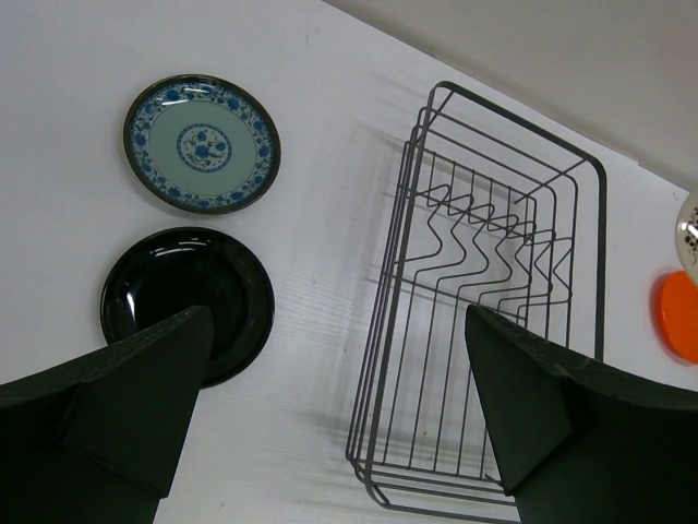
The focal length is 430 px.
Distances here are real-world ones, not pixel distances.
Operator: Measure how far the spot at (x=377, y=308) and the spot at (x=593, y=61) are from each other.
Robot: 44.1 centimeters
Operator: Measure how far the spot at (x=561, y=393) and the spot at (x=41, y=217) are from each other.
Robot: 43.1 centimeters
Operator: Measure how far the spot at (x=200, y=222) and the spot at (x=268, y=173) are from each other.
Robot: 8.7 centimeters
Operator: Can you tell how far the spot at (x=200, y=222) is from the camera?
Robot: 42.3 centimeters
Operator: Camera distance of the spot at (x=41, y=217)?
Robot: 37.0 centimeters
Operator: Is the distance from the camera to the spot at (x=268, y=173) smaller than the distance from the camera to the spot at (x=591, y=52)? Yes or no?
Robot: yes
Operator: Tell me which of the spot at (x=561, y=393) and the spot at (x=593, y=61) is more distant from the lens.
Robot: the spot at (x=593, y=61)
